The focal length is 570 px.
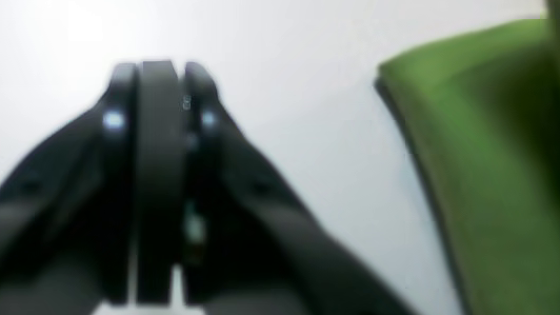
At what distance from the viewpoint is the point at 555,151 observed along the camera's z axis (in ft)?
0.641

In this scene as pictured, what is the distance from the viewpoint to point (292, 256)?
73mm

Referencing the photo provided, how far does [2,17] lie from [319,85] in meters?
0.111

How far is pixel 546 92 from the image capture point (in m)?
0.201

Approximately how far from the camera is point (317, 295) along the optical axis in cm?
6.8

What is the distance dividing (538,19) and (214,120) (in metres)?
0.147

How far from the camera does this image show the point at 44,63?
0.180 m

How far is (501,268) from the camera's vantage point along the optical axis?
179 millimetres

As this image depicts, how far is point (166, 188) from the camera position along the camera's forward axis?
0.094 m

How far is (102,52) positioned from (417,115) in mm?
103

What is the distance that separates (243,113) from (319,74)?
29mm

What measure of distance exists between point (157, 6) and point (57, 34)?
0.036 meters

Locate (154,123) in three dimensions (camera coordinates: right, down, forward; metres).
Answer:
(-0.022, -0.006, 0.096)

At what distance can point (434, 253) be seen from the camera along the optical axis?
0.186 m

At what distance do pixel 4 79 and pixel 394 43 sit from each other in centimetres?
13.3

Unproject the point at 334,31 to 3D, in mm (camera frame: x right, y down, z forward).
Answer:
(17, -44, 204)

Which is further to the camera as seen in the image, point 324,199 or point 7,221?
point 324,199

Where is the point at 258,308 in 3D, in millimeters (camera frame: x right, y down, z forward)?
(-3, 21, 81)

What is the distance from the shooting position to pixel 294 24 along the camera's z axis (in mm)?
202
